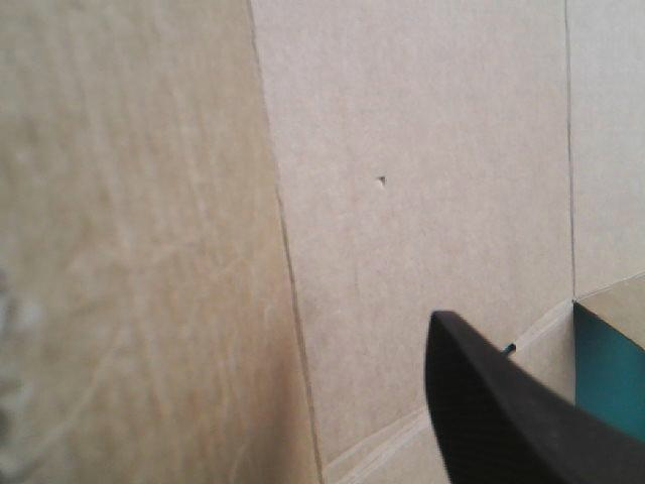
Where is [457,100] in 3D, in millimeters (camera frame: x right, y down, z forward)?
(48, -40, 172)

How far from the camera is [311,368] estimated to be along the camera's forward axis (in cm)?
14.2

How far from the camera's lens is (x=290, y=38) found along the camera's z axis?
0.127 m

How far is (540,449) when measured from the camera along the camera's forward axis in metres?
0.066

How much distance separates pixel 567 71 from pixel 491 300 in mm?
103

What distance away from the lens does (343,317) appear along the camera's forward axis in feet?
0.491

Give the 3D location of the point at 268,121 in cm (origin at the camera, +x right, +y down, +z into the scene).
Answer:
(-1.3, -2.4, 12.6)

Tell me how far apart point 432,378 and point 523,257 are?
12.1 cm

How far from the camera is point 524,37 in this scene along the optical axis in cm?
19.0

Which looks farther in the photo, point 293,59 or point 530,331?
point 530,331

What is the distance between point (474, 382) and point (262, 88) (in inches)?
3.22

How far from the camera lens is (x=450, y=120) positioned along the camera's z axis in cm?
17.1

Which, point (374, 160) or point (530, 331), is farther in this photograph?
point (530, 331)

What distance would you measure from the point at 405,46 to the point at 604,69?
134 millimetres

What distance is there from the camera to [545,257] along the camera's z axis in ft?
0.747

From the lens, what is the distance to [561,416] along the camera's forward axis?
0.075 metres

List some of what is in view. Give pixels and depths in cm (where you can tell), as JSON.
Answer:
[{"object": "box floor", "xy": [423, 151], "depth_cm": 16.5}, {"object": "blurred wall", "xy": [122, 253]}]
